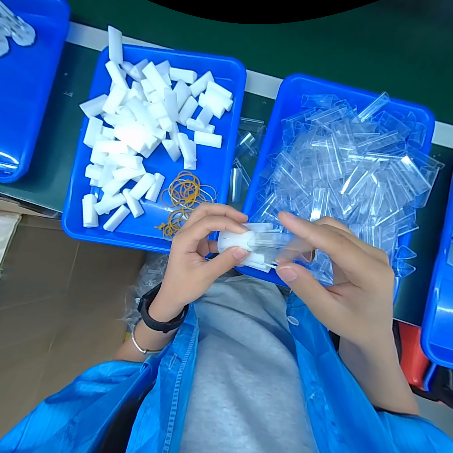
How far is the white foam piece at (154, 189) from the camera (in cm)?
33.8
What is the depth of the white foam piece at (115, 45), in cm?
33.7
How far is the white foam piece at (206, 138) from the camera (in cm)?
34.6
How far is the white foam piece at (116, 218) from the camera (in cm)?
33.5
